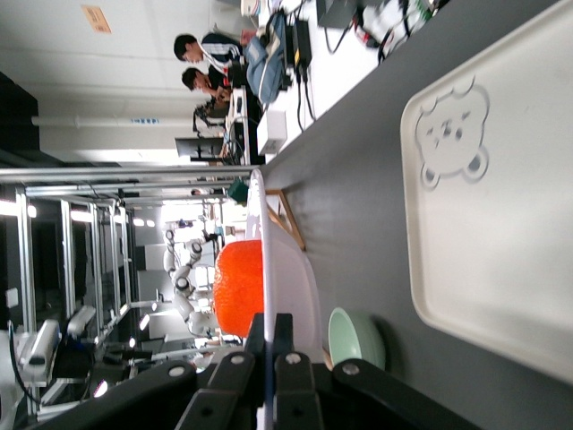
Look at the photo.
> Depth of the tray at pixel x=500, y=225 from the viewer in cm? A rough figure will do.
~30 centimeters.
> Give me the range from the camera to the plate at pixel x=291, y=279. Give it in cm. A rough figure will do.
~17 centimeters.
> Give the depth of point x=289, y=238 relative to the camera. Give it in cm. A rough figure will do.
~19 centimeters.
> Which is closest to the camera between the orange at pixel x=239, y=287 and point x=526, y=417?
The orange at pixel x=239, y=287.
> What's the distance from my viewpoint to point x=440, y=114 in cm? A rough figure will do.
~37 centimeters.
